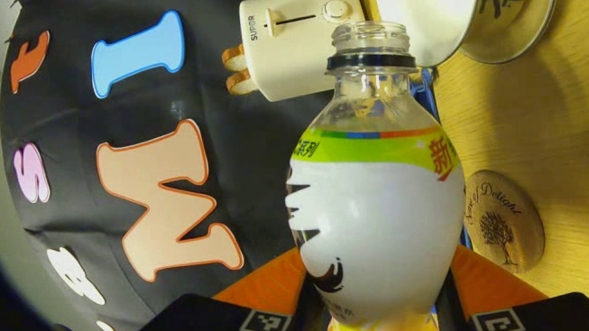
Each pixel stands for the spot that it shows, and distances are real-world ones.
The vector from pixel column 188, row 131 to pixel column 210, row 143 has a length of 6.3cm.
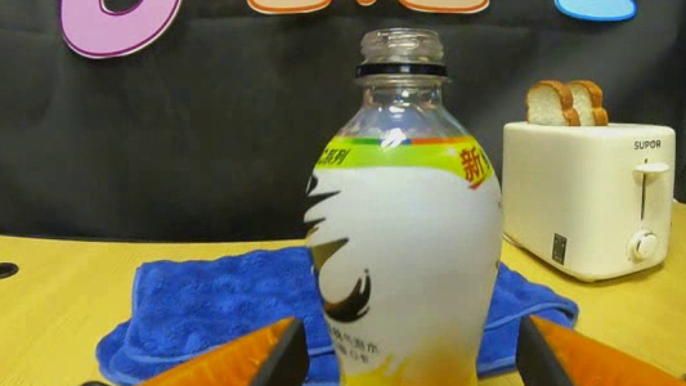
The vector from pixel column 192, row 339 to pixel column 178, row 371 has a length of 15.9cm.
